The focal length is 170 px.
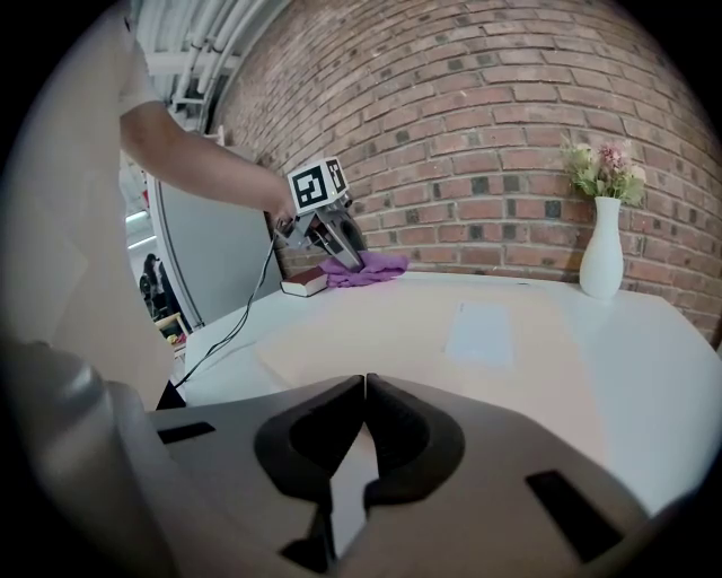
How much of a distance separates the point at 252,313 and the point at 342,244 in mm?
393

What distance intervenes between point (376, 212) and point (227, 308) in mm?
856

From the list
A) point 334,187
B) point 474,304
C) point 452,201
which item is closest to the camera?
point 474,304

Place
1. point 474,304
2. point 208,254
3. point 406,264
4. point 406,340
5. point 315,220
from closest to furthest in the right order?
point 406,340 < point 474,304 < point 315,220 < point 406,264 < point 208,254

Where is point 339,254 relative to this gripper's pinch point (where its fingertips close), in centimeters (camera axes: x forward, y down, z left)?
(18.0, -11.4, 3.2)

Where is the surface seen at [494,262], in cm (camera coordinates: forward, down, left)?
(39.2, -7.5, -36.1)

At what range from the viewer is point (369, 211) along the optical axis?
56.0 centimetres

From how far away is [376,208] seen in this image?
1.772 ft

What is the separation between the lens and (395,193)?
1.582ft

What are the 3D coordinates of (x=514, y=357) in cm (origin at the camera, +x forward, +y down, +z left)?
(10.3, 5.3, -12.2)

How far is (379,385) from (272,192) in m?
0.318

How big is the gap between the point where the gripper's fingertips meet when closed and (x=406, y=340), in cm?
7.2

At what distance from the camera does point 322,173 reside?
0.209m

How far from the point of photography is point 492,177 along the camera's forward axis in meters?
0.315

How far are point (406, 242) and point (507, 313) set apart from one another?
0.416 metres

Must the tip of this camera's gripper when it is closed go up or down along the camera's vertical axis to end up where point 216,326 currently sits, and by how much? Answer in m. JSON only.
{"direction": "down", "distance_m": 0.060}

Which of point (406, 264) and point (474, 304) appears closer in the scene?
point (474, 304)

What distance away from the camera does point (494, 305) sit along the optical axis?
0.562 ft

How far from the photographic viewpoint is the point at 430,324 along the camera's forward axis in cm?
17.1

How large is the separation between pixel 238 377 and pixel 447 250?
1.875 ft

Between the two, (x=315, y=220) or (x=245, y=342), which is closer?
(x=315, y=220)

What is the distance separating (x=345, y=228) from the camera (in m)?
0.315

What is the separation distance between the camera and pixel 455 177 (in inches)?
14.48

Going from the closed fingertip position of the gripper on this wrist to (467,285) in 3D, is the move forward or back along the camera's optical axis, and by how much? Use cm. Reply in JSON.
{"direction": "forward", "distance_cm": 13.3}

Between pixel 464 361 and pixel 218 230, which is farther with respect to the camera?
pixel 218 230

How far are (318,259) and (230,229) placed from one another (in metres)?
0.500

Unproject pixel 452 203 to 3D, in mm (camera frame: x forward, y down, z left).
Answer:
(401, -233, -246)
